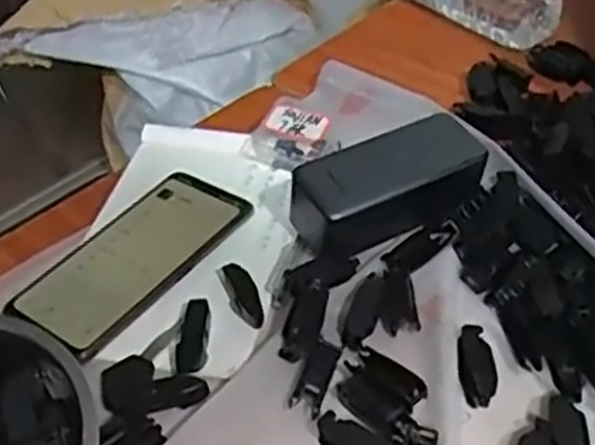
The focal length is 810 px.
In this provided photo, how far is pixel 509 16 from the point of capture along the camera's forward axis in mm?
726

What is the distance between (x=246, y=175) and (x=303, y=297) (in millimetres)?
147

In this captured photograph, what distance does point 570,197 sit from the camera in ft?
1.743

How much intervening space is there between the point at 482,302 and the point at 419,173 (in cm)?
9.4

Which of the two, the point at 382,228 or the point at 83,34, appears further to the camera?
the point at 83,34

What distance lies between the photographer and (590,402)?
44.0 centimetres

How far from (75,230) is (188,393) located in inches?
6.72

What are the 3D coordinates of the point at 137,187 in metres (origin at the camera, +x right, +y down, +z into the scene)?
(-0.117, -0.025, 0.590)

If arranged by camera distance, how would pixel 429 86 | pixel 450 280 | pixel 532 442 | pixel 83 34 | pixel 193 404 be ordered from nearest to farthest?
1. pixel 532 442
2. pixel 193 404
3. pixel 450 280
4. pixel 429 86
5. pixel 83 34

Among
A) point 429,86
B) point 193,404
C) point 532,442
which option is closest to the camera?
point 532,442

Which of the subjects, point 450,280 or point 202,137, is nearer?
point 450,280

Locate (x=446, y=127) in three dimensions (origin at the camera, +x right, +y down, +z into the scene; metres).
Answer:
(0.101, -0.065, 0.548)

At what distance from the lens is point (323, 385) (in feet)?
1.496

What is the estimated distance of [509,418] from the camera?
44.3 centimetres

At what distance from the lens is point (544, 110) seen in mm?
595

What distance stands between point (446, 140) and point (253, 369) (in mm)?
203

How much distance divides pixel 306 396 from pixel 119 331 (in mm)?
128

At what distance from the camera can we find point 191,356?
47.5 centimetres

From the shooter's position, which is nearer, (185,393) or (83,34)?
(185,393)

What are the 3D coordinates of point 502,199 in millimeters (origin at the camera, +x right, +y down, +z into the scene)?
(136, -15, 537)

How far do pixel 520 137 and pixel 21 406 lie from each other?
0.381 m

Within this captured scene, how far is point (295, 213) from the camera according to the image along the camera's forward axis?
54.9cm

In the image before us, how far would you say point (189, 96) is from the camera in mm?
1207
